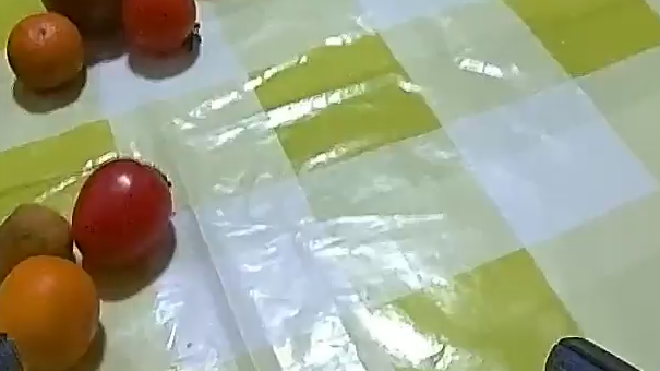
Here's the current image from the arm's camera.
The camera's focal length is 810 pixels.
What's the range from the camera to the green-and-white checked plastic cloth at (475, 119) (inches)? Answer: Roughly 11.2 in.
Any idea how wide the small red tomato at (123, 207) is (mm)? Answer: It's about 32 mm across.
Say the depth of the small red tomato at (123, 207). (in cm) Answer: About 24.1 cm.
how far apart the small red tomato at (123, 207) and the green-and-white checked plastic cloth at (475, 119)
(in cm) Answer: Estimated: 12.7 cm.
